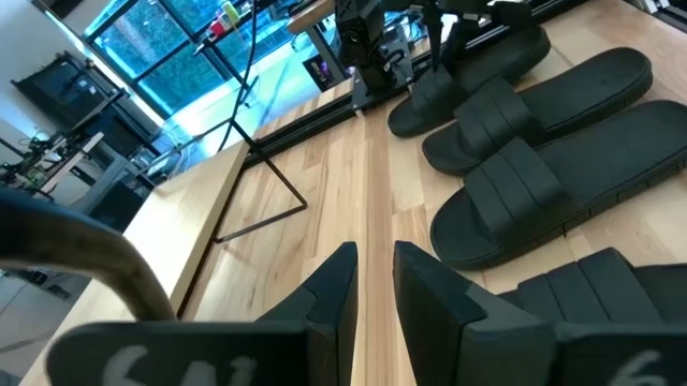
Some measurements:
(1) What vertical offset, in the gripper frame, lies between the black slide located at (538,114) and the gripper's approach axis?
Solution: Up: 0.011 m
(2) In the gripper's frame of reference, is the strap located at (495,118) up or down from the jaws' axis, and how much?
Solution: Up: 0.008 m
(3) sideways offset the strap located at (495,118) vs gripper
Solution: Right: 0.149 m
